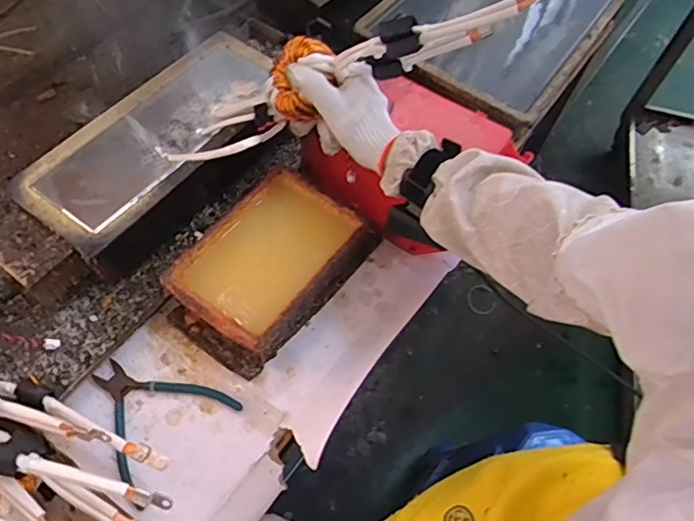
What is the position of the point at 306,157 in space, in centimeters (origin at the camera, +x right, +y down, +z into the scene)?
(-4.9, -12.5, 66.1)

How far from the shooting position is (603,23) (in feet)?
2.774

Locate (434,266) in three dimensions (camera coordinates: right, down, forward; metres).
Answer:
(0.105, 0.008, 0.653)

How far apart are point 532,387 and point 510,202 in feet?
3.758

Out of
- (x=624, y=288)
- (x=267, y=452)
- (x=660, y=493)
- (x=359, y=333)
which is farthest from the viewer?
(x=359, y=333)

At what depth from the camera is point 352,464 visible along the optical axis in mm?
1323

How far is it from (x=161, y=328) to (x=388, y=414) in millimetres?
912

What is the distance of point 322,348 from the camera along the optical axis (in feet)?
1.944

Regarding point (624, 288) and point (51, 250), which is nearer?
point (624, 288)

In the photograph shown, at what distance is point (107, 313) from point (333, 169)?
0.300 meters

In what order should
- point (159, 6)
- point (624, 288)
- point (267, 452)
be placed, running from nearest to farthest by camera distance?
point (624, 288)
point (267, 452)
point (159, 6)

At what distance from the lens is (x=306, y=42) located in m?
0.550

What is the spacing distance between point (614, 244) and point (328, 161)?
38.8 cm

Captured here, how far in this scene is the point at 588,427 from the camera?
1.393 meters

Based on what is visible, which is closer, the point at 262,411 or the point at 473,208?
the point at 473,208

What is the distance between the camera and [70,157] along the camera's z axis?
23.61 inches

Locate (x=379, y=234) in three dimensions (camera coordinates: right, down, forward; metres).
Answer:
(0.040, -0.032, 0.667)

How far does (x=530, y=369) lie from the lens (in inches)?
57.35

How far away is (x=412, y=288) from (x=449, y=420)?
0.875m

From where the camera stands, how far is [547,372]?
1434 millimetres

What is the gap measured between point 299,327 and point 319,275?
69 mm

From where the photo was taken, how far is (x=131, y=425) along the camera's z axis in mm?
542

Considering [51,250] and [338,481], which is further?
[338,481]
